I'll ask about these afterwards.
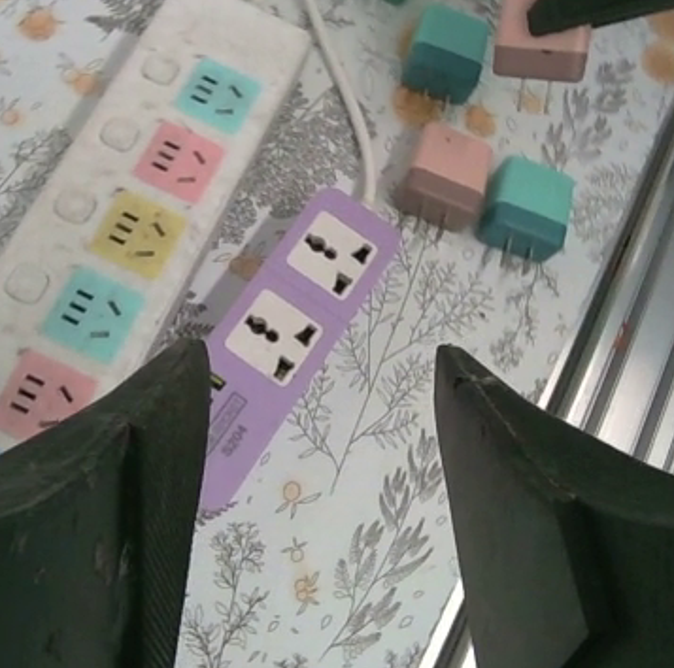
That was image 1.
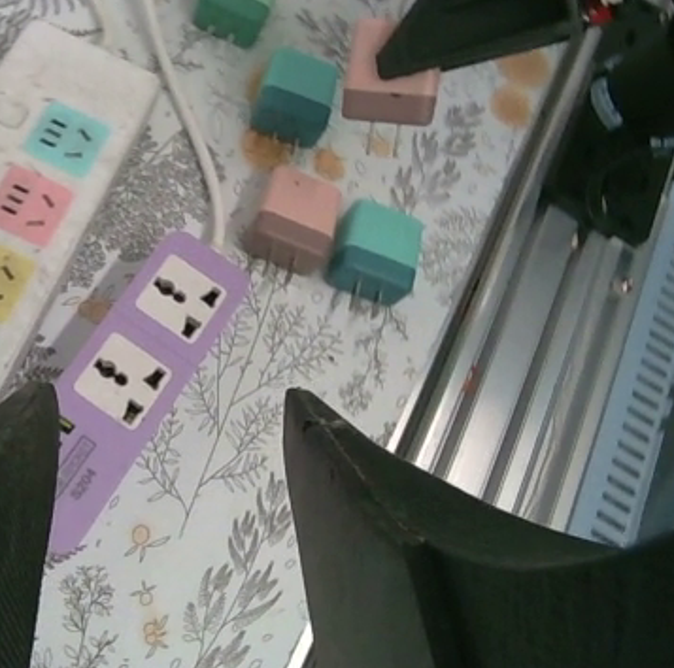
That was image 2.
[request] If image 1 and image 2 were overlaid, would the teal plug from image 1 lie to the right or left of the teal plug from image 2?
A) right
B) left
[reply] A
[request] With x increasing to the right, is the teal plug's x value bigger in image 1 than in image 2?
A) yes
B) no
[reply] A
